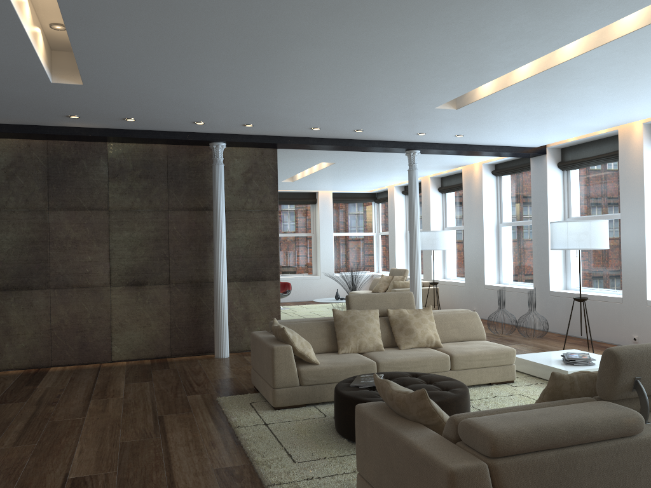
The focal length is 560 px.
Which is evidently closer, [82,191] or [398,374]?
[398,374]

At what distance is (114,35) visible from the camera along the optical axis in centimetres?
402

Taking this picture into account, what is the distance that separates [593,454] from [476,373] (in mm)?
3290

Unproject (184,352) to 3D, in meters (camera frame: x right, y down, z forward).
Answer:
(-1.92, 1.48, 7.70)

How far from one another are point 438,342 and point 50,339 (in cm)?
486

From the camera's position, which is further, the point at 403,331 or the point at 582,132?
the point at 582,132

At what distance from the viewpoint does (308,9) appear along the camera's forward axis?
3.65 m

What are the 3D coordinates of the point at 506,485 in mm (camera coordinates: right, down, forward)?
(722, 963, 2251)

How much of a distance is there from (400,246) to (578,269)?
5.96m

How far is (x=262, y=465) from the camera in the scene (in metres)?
3.72

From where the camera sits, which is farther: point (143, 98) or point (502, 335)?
point (502, 335)

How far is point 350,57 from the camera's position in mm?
4591

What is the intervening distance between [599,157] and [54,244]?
771 centimetres

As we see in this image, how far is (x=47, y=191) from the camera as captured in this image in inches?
283

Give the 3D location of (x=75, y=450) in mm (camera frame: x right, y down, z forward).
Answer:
(-1831, 1519, 4138)

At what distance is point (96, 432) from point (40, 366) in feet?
10.3

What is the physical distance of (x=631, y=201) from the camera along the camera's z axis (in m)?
7.60

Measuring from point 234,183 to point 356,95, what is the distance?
2.81 m

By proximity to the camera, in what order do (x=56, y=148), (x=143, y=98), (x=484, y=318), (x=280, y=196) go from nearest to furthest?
(x=143, y=98) → (x=56, y=148) → (x=484, y=318) → (x=280, y=196)

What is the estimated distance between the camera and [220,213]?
7.59 metres

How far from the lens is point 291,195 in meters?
15.5

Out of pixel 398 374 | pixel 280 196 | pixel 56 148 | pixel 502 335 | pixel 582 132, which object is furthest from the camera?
pixel 280 196

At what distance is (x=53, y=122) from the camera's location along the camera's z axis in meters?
6.67
